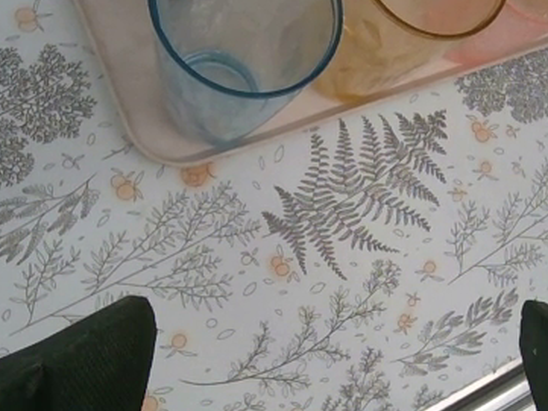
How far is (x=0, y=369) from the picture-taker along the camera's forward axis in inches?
3.92

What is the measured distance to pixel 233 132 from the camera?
1.094 feet

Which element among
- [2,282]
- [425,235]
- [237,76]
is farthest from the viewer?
[425,235]

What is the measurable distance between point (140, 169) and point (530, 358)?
0.954ft

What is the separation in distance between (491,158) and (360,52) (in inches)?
6.63

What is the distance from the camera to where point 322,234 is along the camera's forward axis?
39.8 centimetres

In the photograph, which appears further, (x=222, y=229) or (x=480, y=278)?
(x=480, y=278)

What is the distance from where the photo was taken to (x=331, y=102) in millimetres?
407

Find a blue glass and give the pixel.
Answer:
(243, 14)

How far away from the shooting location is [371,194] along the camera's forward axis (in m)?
0.410

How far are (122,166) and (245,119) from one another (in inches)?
4.65

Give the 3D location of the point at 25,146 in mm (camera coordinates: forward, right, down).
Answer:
(368, -147, -35)

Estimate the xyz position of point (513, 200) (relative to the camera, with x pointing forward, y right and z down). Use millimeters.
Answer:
(433, 180, -4)

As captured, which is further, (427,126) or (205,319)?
(427,126)

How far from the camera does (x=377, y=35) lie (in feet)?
0.960

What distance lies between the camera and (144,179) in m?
0.379

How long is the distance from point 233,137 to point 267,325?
12.2cm

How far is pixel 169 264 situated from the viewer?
0.375 m
